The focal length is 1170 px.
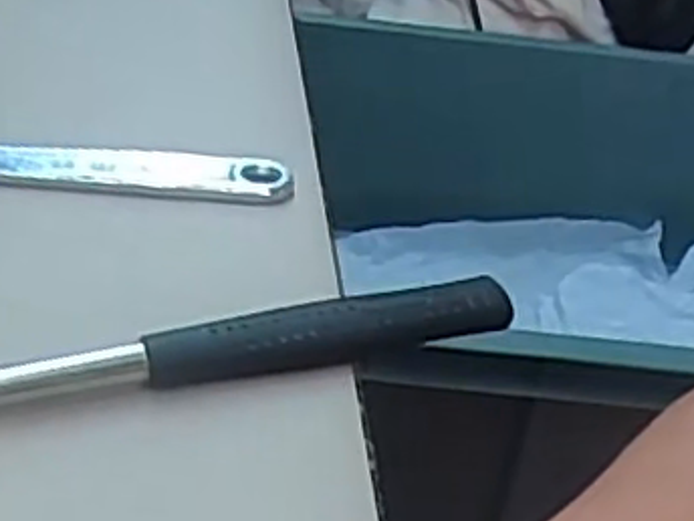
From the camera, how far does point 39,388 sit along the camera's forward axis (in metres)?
0.34

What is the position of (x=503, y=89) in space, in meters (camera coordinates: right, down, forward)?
(0.110, -0.120, 0.830)

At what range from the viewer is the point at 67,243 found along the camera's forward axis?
1.457ft

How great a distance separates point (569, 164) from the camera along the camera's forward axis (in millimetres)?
877

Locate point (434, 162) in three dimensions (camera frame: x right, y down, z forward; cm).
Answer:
(6.6, -7.4, 88.3)

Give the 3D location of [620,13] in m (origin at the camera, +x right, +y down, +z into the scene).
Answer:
(0.234, -0.212, 1.017)

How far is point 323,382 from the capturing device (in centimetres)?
38.1

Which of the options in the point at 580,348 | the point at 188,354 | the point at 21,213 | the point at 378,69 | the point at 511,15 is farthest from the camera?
the point at 511,15

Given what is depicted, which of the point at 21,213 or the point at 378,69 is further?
the point at 378,69

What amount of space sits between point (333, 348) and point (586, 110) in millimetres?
512

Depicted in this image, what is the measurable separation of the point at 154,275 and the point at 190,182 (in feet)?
0.13

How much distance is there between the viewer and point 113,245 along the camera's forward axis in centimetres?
44.9

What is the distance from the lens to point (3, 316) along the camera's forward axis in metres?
0.43

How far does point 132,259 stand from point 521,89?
449 mm

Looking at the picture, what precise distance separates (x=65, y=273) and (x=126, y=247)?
2.5 cm

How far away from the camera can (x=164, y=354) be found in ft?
1.20

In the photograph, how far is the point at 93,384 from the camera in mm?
351

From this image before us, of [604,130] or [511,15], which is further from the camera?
[511,15]

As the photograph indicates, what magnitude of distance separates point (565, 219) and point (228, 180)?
17.79 inches

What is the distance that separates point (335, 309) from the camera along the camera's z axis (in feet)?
1.27

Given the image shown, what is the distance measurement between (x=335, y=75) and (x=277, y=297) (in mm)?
399

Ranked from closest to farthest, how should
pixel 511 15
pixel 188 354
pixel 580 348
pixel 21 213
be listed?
1. pixel 188 354
2. pixel 21 213
3. pixel 580 348
4. pixel 511 15

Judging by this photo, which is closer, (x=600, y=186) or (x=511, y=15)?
(x=600, y=186)
